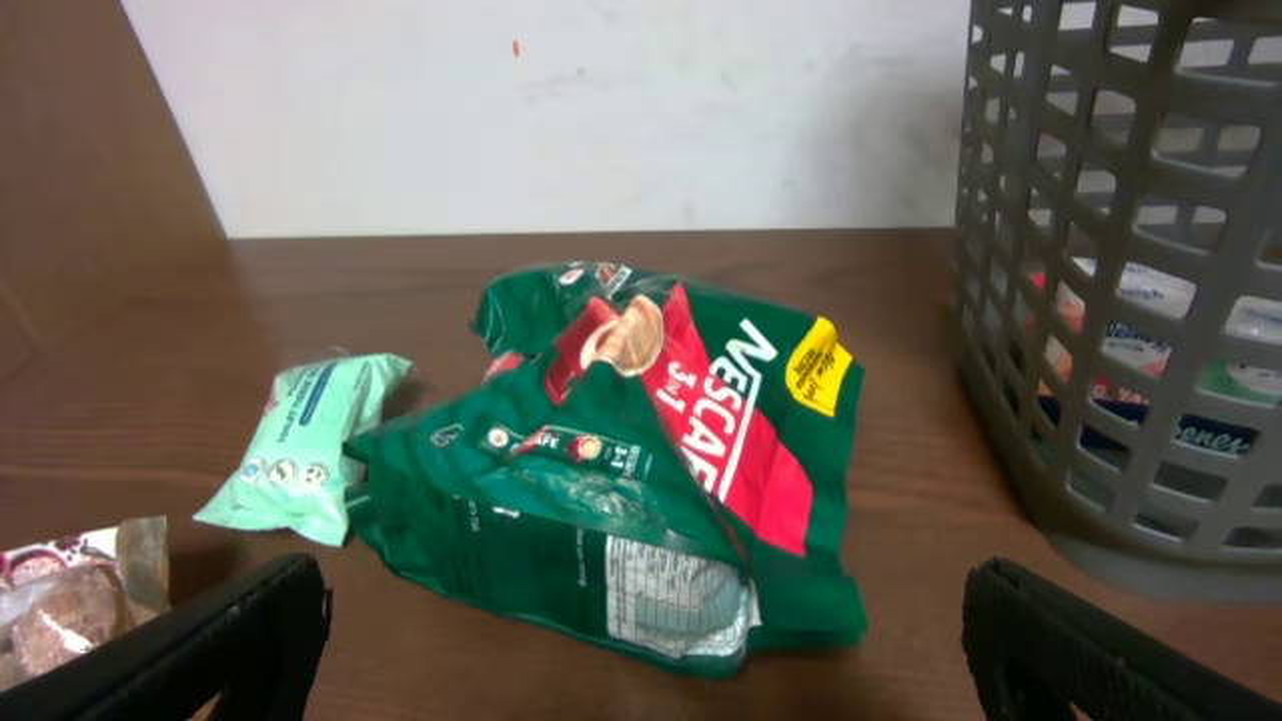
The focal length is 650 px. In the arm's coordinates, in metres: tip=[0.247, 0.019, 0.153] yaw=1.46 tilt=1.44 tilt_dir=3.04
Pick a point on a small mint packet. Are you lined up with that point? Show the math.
Small mint packet: pixel (301, 445)
Spot straight below the gripper: below the picture
Error right in the picture ≈ -0.186 m
Error up in the picture ≈ 0.193 m
Picture right, in the arm's axes = (cos(yaw), sin(yaw)) = (cos(1.46), sin(1.46)) = (0.111, 0.994)
Picture up, in the arm's axes = (-sin(yaw), cos(yaw)) = (-0.994, 0.111)
Move = error right × picture right + error up × picture up = -0.186 × (0.111, 0.994) + 0.193 × (-0.994, 0.111) = (-0.212, -0.163) m
Target = tip + move = (0.247, 0.019) + (-0.212, -0.163) = (0.035, -0.144) m
Length of the move = √((-0.212)² + (-0.163)²) = 0.267 m
Lined up (within 0.02 m)? 0.267 ≥ 0.02, so no
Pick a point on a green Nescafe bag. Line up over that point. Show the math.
Green Nescafe bag: pixel (642, 471)
Spot straight below the gripper: below the picture
Error right in the picture ≈ -0.007 m
Error up in the picture ≈ 0.117 m
Picture right, in the arm's axes = (cos(yaw), sin(yaw)) = (cos(1.46), sin(1.46)) = (0.111, 0.994)
Picture up, in the arm's axes = (-sin(yaw), cos(yaw)) = (-0.994, 0.111)
Move = error right × picture right + error up × picture up = -0.007 × (0.111, 0.994) + 0.117 × (-0.994, 0.111) = (-0.117, 0.006) m
Target = tip + move = (0.247, 0.019) + (-0.117, 0.006) = (0.130, 0.025) m
Length of the move = √((-0.117)² + 0.006²) = 0.117 m
Lined up already (within 0.02 m)? 0.117 ≥ 0.02, so no
